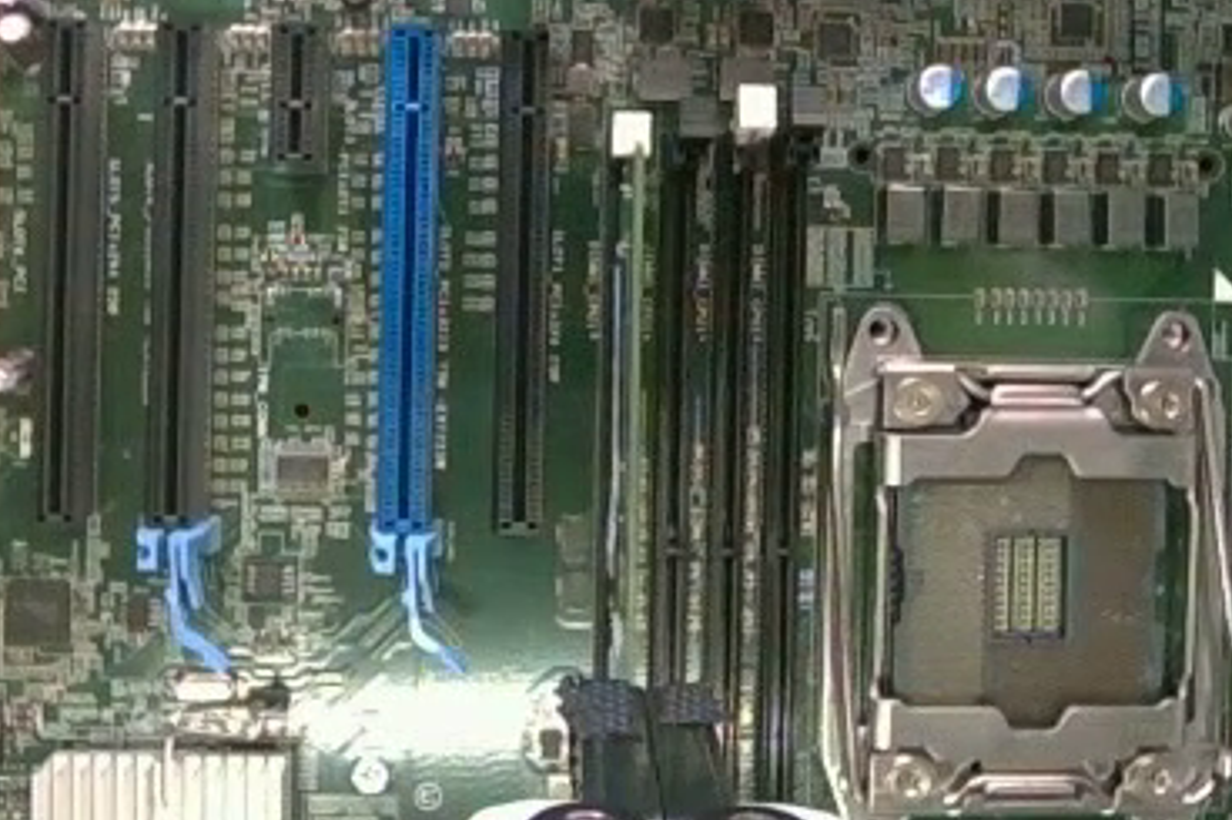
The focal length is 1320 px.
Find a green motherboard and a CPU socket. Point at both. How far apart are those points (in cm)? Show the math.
Green motherboard: pixel (641, 316), depth ≈ 24.5 cm
CPU socket: pixel (1036, 654), depth ≈ 24.5 cm
Offset in the image plane ≈ 9.7 cm
Depth offset = 24.5 − 24.5 = 0.0 cm
Distance = √(offset in the image plane² + depth offset²) = √(9.7² + 0.0²) = 9.7 cm
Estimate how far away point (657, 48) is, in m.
0.25
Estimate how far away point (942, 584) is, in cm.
24.4
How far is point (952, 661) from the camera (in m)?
0.24
